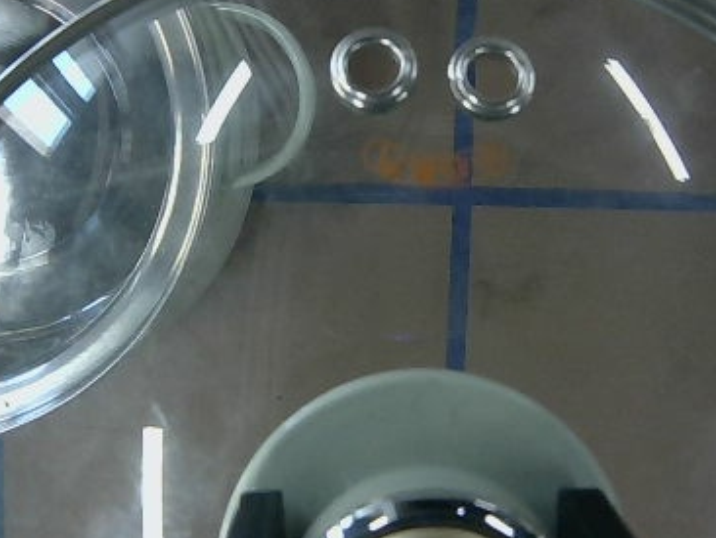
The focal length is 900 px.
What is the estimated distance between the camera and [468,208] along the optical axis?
441 mm

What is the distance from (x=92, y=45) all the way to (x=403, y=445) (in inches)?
4.56

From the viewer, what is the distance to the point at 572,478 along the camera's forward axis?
15.1 cm

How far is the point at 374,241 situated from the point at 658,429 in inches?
7.07

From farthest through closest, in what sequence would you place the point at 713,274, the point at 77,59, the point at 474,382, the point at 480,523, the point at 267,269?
the point at 713,274, the point at 267,269, the point at 77,59, the point at 474,382, the point at 480,523

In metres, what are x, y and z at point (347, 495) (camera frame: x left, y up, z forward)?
(0.002, -0.036, 0.148)

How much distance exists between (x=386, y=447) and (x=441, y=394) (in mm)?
13

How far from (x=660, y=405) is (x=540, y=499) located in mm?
345

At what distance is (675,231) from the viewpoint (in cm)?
43.7

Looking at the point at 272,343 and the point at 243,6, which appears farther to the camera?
the point at 272,343

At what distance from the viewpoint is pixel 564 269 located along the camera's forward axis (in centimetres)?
45.4

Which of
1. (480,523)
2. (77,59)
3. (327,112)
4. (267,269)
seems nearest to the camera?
(480,523)

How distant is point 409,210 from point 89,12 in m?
0.248

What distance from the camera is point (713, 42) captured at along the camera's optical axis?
203mm

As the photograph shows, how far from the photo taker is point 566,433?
155mm

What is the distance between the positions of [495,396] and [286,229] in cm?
25.9

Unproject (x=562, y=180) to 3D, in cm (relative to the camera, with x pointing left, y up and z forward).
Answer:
(-9.7, 4.2, 42.5)

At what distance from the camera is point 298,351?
0.425m

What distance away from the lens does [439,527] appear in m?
0.134

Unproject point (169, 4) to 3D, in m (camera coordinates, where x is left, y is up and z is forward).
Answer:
(0.043, 0.060, 0.202)

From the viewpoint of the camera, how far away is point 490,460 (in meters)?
0.152

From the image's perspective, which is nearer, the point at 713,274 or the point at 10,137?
the point at 10,137

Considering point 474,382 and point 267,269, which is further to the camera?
point 267,269
